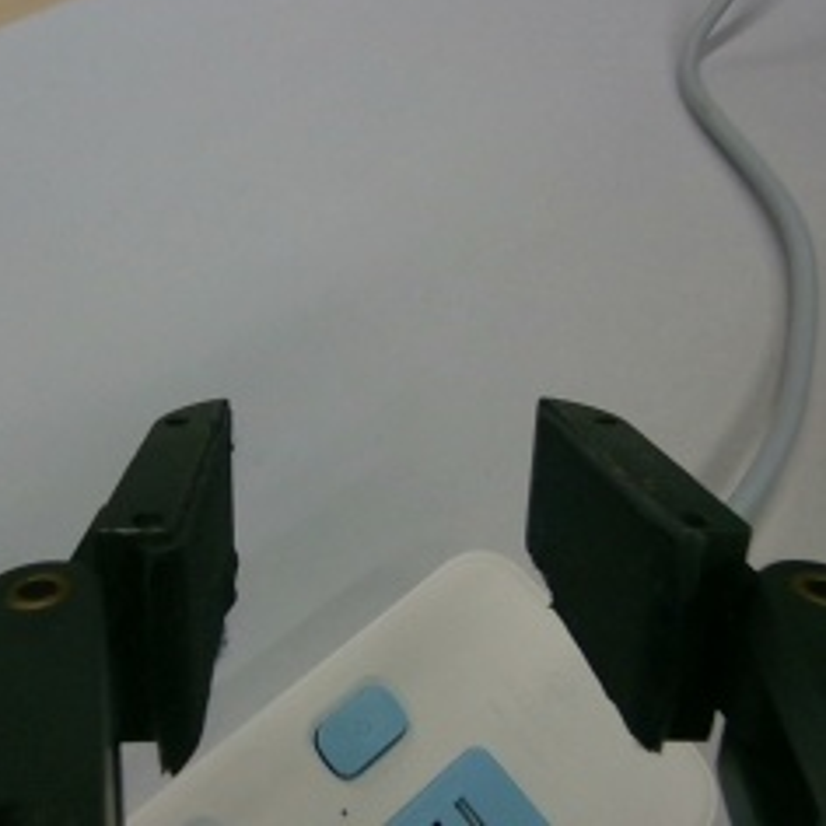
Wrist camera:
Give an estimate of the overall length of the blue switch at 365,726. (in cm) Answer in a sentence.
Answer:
In the real world, the longest dimension of the blue switch at 365,726 is about 2 cm.
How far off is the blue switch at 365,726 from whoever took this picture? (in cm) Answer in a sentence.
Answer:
The distance between the lens and the blue switch at 365,726 is 15 cm.
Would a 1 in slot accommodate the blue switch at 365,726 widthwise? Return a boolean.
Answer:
True
